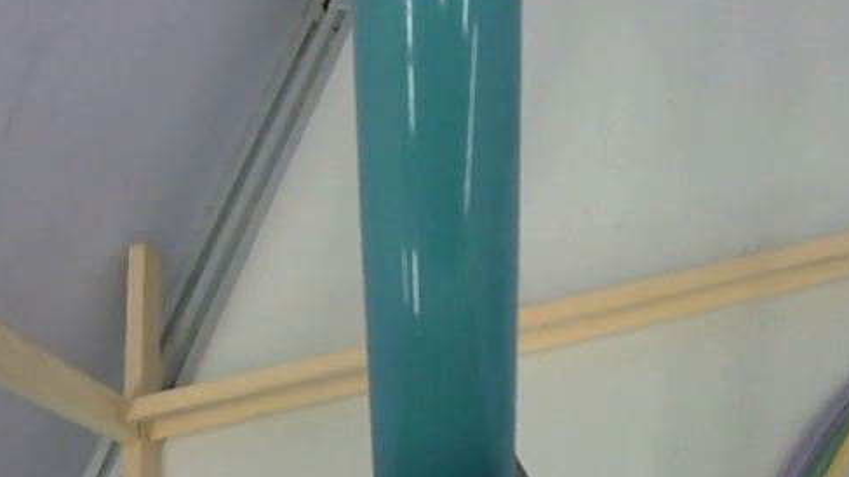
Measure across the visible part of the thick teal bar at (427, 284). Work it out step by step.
Real size ≈ 1.3 cm
Endpoints: (364, 284), (515, 284)
Size in the image = 515 - 364 = 151 px
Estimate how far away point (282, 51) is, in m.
0.647
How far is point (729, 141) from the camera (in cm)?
51.2
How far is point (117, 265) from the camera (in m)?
0.521
